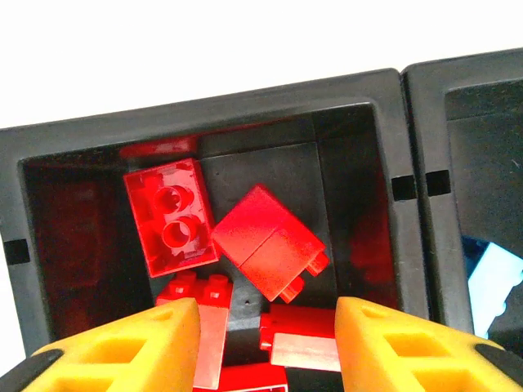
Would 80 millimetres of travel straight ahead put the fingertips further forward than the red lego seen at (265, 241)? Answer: yes
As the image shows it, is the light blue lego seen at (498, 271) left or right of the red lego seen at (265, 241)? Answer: right
